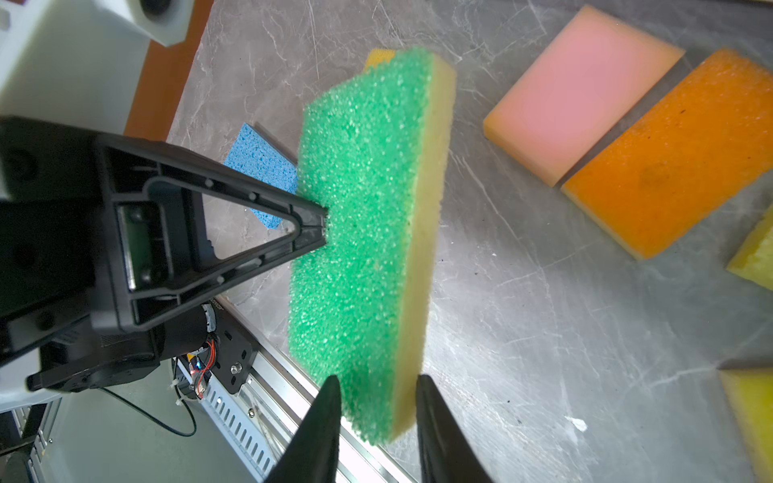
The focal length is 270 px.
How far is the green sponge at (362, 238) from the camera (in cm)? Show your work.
Real size ≈ 11.2 cm
Edge pixels: (342, 401), (384, 63)
Apparent size = √((384 - 342)² + (401 - 63)²) = 341 px
Distance from the camera = focal length · real size / apparent size = 270 · 11.2 / 341 = 8.9 cm
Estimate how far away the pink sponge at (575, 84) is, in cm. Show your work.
Real size ≈ 7.0 cm
Edge pixels: (541, 54), (616, 122)
Apparent size = √((616 - 541)² + (122 - 54)²) = 101 px
Distance from the camera = focal length · real size / apparent size = 270 · 7.0 / 101 = 18.7 cm
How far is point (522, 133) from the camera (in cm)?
20.4
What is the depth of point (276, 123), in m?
0.355
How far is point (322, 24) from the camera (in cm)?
33.6
